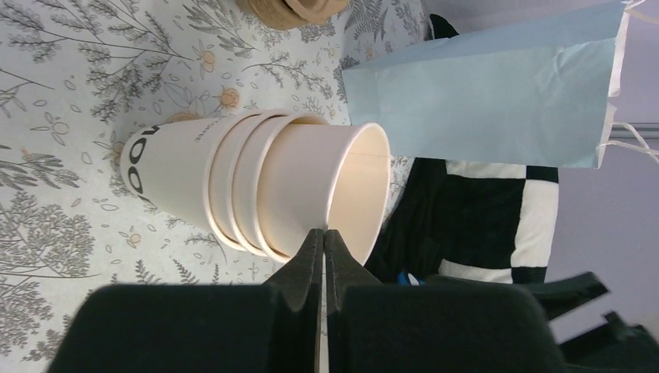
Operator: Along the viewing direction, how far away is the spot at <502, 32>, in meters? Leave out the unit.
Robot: 0.367
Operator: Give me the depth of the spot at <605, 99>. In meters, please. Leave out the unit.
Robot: 0.265
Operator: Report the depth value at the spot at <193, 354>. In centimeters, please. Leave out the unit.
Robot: 3.0
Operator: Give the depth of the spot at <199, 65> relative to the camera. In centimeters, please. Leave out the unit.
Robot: 28.5
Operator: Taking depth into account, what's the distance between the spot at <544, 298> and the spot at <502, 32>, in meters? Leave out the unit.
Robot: 0.286
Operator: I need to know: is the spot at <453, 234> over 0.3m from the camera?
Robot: Yes
